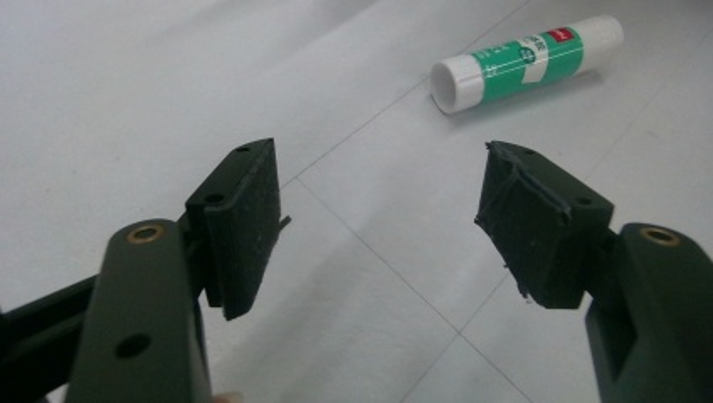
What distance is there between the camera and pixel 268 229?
0.318 feet

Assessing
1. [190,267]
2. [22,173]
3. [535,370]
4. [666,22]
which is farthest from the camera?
[666,22]

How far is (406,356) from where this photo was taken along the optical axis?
12.8 cm

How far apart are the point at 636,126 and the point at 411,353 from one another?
0.527 feet

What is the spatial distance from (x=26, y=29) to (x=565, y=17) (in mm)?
314

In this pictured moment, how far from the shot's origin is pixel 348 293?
13.9 centimetres

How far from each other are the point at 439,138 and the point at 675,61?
0.152 metres

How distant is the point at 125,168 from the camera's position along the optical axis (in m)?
0.162

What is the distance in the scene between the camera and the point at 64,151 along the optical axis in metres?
0.165

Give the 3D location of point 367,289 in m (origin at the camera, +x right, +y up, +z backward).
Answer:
(0.004, -0.034, -0.140)

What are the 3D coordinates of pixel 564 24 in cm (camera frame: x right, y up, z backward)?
(12.5, 10.7, -21.8)

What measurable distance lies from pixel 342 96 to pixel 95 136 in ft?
0.390

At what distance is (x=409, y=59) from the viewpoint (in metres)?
0.200

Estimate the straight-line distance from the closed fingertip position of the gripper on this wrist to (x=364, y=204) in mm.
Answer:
50

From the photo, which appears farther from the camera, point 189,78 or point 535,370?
point 189,78

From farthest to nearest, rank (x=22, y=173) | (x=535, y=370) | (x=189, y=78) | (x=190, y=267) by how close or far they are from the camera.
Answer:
(x=189, y=78) → (x=22, y=173) → (x=535, y=370) → (x=190, y=267)

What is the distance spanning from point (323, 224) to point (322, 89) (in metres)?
0.076

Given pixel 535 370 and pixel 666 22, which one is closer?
pixel 535 370

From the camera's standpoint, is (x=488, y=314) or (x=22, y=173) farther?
(x=22, y=173)

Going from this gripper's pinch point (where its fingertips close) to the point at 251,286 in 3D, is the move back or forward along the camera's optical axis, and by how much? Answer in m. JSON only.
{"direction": "back", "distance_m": 0.023}

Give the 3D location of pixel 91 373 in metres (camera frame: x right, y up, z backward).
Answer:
(-0.034, -0.022, -0.047)

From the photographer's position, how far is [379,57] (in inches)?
7.87

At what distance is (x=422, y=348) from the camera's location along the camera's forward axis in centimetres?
13.0

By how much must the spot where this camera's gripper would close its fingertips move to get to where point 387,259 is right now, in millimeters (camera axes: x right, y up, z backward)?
(8, -28, -38)

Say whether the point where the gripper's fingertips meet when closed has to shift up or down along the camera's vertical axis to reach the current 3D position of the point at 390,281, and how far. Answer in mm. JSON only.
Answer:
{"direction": "down", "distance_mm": 35}

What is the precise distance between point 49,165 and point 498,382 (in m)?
0.205

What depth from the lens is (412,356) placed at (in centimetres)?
12.8
